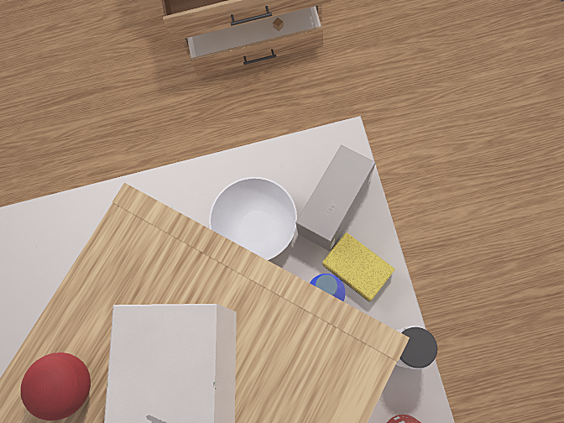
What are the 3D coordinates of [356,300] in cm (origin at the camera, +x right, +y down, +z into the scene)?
(13.5, 16.2, 93.2)

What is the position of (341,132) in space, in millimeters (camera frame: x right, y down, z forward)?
(117, -157, 1020)

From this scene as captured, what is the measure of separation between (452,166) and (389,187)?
0.782 feet

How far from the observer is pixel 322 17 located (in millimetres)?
2058

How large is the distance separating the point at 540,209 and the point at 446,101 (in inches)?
20.08

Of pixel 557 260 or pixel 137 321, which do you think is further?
pixel 557 260

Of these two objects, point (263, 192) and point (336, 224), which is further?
point (263, 192)

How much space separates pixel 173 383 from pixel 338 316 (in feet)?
0.407

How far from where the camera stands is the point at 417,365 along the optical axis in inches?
30.05

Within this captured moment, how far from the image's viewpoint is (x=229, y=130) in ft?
6.436

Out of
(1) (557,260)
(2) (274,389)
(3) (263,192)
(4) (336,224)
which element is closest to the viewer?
(2) (274,389)

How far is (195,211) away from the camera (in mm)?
1001

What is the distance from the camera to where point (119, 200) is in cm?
39.0

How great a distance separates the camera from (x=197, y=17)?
1531 millimetres

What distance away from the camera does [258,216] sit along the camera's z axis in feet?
3.228

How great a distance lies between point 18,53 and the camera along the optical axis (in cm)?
213.1

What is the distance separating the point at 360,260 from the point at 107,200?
513mm

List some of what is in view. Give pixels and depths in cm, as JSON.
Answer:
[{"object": "sponge", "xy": [357, 267], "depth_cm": 90.9}, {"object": "bowl", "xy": [255, 216], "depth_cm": 98.4}, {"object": "box", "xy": [335, 197], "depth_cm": 88.8}, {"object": "jar", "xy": [417, 348], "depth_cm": 76.9}]
